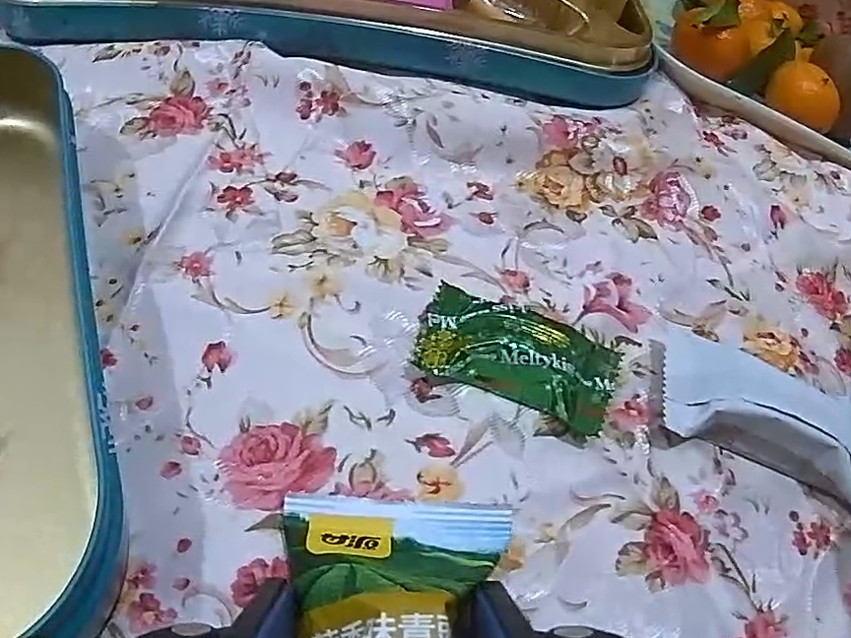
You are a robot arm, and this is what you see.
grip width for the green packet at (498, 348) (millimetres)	25
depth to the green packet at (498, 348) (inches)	7.6
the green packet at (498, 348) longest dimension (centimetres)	5.8
